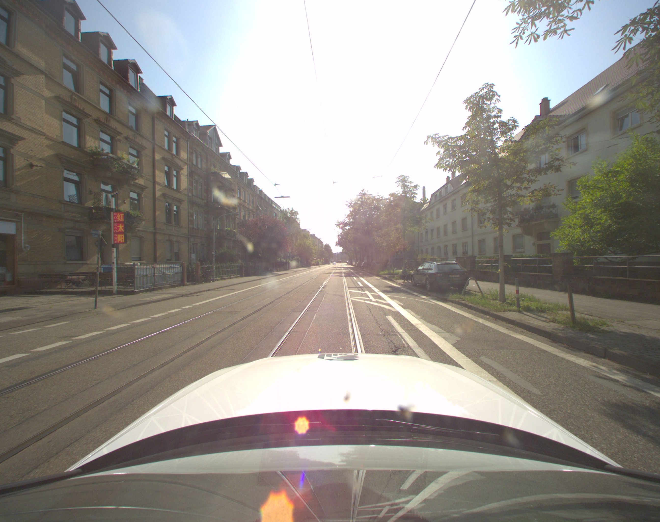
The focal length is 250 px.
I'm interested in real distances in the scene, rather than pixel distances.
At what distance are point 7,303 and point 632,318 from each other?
2089cm

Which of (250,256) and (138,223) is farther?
(250,256)

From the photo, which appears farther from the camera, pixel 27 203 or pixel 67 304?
pixel 27 203

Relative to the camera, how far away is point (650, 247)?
10839 mm

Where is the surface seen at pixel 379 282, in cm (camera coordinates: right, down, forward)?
(337, 171, 1862)

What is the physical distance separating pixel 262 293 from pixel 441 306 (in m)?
8.51

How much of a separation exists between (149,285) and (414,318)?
14.8m

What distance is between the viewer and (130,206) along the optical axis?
20535 mm

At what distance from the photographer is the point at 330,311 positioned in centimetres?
760

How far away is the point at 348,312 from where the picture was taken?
7690 mm

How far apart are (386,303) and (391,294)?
3.01 metres

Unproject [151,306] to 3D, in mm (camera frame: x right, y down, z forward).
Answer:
(-7218, 1819, 9736)

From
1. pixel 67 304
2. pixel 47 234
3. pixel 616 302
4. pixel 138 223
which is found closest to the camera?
pixel 616 302

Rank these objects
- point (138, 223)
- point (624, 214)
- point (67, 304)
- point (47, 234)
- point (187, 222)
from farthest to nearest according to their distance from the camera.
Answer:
point (187, 222) → point (138, 223) → point (47, 234) → point (67, 304) → point (624, 214)

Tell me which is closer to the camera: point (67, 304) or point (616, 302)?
point (616, 302)

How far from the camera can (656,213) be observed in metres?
8.66

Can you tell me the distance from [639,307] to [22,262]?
25.4m

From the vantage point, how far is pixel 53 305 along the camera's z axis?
981 centimetres

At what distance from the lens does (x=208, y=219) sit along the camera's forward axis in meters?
31.3

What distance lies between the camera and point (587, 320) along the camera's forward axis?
5.33 m

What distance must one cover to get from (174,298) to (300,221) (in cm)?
4665

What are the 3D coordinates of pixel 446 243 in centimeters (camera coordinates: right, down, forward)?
(1618, -227, 3573)

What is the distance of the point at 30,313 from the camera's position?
8.27 m
